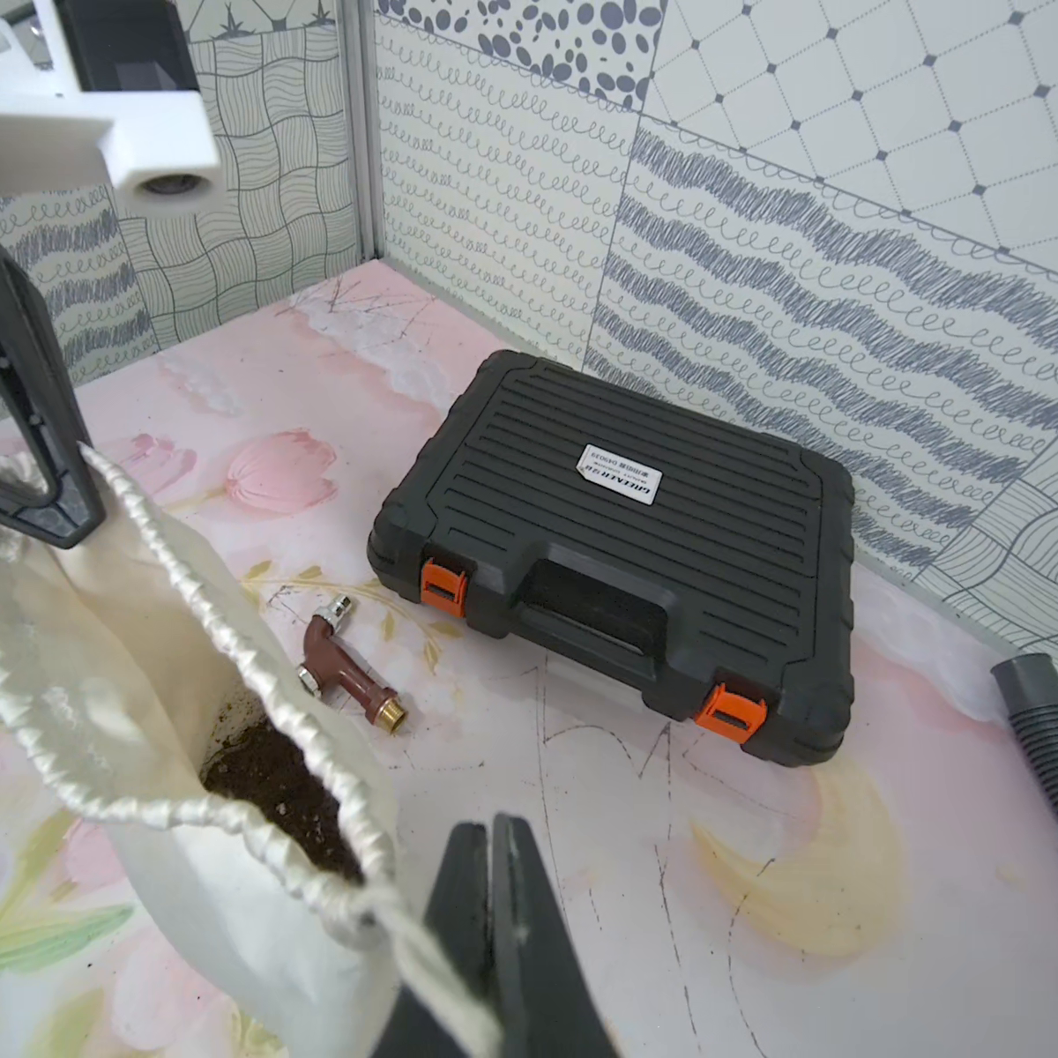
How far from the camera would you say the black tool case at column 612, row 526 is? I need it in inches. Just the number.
18.8
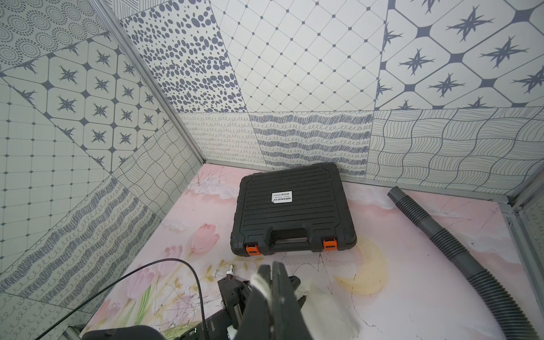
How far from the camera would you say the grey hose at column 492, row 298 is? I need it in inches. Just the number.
15.6
